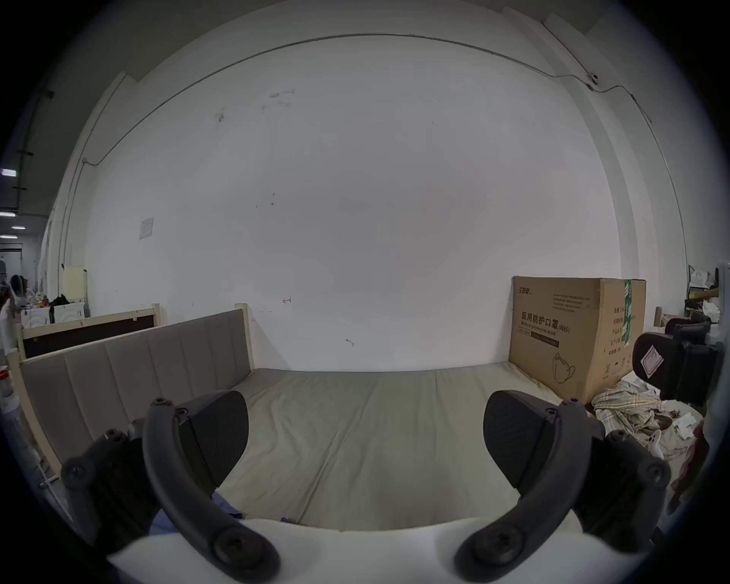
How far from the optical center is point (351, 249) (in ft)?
3.531

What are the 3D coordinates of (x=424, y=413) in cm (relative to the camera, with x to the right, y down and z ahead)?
(21.3, 43.4, 68.7)

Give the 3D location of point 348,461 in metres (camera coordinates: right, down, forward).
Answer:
(-0.045, 0.454, 0.469)

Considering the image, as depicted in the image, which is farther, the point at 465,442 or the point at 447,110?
the point at 447,110

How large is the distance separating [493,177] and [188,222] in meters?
1.976

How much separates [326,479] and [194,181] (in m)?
1.837

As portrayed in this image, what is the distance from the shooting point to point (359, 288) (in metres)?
1.087

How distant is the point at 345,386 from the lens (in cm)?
93.1

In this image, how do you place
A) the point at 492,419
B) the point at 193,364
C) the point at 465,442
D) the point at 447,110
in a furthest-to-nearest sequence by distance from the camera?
the point at 447,110
the point at 193,364
the point at 465,442
the point at 492,419

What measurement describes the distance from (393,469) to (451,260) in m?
0.955

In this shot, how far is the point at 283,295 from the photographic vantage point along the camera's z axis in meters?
1.110

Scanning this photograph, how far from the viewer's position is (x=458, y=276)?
105.6 cm

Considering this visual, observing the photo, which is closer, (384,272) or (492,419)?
(492,419)

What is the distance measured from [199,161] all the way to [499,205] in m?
2.038

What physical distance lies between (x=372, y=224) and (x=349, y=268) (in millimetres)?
258

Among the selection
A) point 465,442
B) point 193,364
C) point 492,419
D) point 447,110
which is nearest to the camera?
point 492,419

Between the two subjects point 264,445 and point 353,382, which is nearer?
point 264,445

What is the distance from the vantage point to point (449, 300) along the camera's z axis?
1.067m

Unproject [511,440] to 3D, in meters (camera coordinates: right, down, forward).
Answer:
(0.056, 0.056, 0.057)

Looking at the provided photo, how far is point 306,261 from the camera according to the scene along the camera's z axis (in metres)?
1.092

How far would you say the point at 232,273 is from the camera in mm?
1117

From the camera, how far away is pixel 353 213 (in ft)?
3.489

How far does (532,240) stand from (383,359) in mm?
1118
